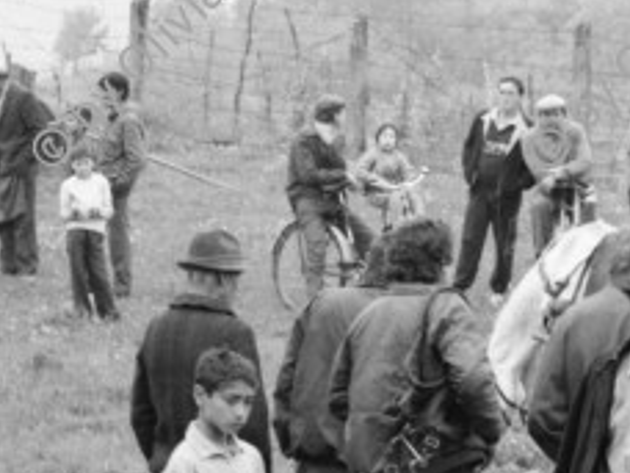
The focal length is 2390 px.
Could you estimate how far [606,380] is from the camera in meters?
7.63

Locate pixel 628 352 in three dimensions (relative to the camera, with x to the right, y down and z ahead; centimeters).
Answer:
(100, 37, 769)

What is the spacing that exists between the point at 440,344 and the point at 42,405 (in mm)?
6468

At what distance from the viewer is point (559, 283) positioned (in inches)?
418

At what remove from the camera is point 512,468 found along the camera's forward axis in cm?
1449

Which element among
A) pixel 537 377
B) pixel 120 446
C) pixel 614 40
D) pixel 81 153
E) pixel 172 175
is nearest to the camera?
pixel 537 377

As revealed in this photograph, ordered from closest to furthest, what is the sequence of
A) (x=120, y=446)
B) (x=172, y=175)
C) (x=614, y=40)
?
(x=120, y=446) → (x=172, y=175) → (x=614, y=40)

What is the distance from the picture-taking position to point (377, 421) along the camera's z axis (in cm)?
915

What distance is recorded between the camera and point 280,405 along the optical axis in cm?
998

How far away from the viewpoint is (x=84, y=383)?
51.6ft

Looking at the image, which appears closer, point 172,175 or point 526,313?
point 526,313

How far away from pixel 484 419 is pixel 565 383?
0.52m

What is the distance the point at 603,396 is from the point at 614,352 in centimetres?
17

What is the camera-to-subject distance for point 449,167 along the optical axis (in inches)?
1157

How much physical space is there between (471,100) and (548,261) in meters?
25.4

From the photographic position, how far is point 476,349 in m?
9.07

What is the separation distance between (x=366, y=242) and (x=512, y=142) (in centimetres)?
152

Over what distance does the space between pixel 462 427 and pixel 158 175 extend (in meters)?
16.5

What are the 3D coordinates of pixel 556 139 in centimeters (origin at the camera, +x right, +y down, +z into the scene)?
(179, -72, 1787)

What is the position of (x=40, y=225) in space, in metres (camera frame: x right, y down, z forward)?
(-2.54, -0.10, 22.01)

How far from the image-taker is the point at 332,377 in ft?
31.1

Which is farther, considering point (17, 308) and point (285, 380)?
point (17, 308)
